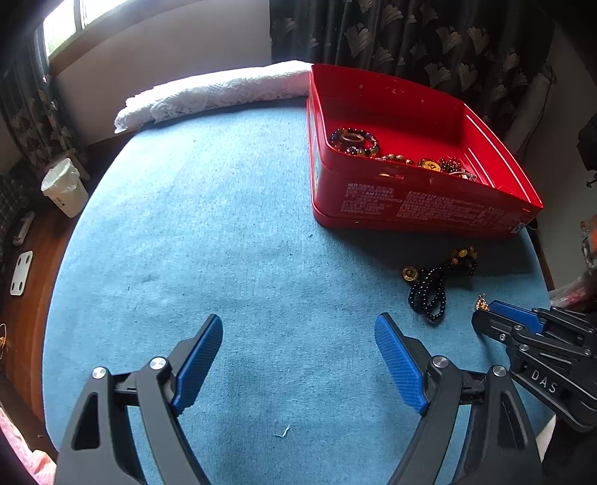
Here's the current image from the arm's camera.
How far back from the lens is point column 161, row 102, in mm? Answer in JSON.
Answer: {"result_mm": 233}
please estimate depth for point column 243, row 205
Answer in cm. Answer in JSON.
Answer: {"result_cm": 18.1}
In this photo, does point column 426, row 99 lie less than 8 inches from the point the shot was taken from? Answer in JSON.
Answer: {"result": false}
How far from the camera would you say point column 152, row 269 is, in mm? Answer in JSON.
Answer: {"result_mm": 148}
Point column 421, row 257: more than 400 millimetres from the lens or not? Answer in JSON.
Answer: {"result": false}
